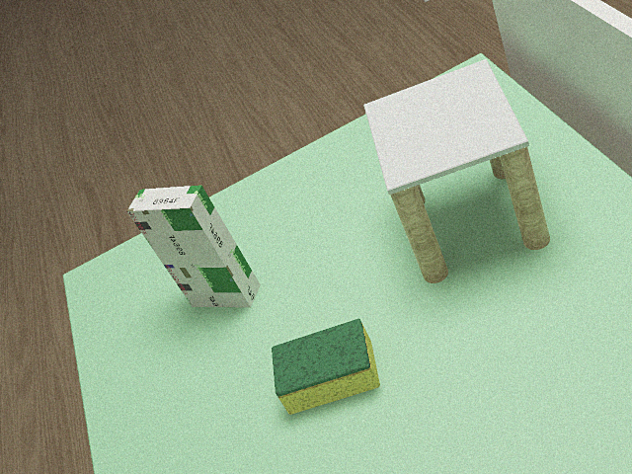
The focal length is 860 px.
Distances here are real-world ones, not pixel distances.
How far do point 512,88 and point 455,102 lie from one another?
0.271m

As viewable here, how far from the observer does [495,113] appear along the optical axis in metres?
0.909

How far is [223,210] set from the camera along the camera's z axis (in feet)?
4.007

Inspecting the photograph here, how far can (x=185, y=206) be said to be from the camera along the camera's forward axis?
3.119 feet

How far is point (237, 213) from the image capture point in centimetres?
120.5

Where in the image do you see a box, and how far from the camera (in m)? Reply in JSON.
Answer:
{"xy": [195, 246], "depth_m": 0.998}

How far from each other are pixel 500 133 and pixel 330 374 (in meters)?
0.302

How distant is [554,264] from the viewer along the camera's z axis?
0.941 meters

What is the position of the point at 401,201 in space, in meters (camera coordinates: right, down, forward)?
(0.089, -0.037, 0.899)

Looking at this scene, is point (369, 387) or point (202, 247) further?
point (202, 247)

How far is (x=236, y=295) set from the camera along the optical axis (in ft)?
3.442

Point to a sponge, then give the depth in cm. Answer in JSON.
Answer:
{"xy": [324, 366], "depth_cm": 89.8}

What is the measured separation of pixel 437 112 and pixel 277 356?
0.320 m

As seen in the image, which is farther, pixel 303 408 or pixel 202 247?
pixel 202 247

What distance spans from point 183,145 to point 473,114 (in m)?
1.819

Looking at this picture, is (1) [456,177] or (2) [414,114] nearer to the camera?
(2) [414,114]

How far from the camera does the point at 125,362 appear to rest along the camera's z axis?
1069 millimetres

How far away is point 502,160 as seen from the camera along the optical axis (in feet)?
2.912

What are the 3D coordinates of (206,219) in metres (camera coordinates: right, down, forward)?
(-0.125, -0.020, 0.977)
